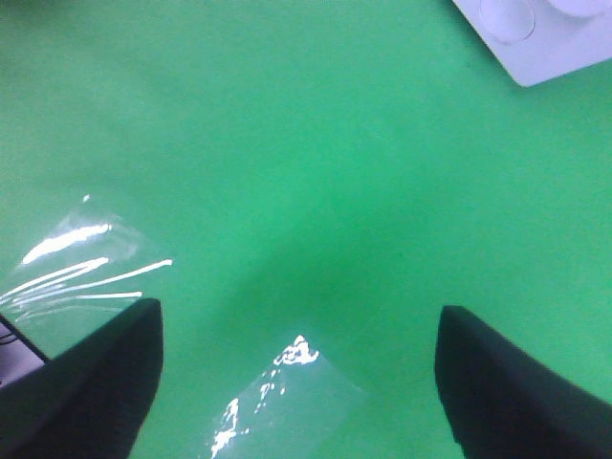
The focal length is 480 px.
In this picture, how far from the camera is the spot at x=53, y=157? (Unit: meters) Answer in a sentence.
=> It's 0.248 metres away.
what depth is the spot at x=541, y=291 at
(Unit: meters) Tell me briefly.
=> Maybe 0.316 metres.
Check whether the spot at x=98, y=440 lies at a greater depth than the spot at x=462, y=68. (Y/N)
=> N.
